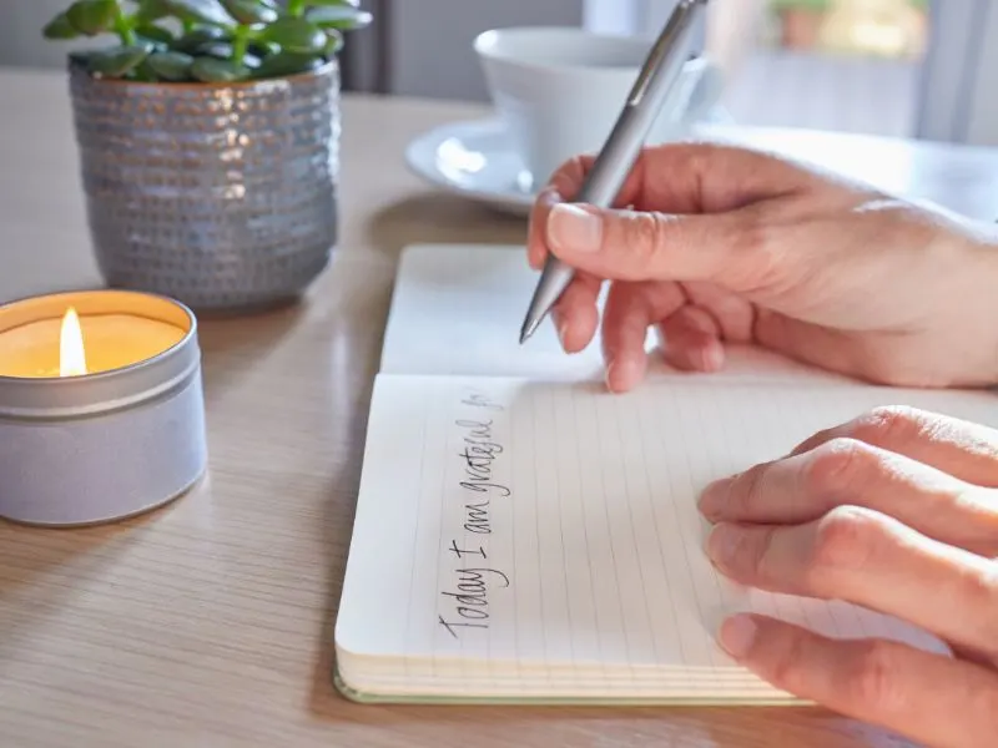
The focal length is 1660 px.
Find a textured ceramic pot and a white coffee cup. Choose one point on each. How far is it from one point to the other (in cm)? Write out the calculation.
Textured ceramic pot: at (210, 183), depth ~ 58.3 cm
White coffee cup: at (579, 91), depth ~ 68.8 cm
Offset in the image plane ~ 14.4 cm
Depth offset = 68.8 - 58.3 = 10.5 cm
Distance = sqrt(offset in the image plane**2 + depth offset**2) = sqrt(14.4**2 + 10.5**2) = 17.8 cm
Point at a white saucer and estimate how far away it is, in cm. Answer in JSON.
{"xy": [480, 162], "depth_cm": 77.9}
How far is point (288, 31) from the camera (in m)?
0.564
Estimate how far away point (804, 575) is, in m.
0.435
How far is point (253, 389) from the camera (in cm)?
56.0
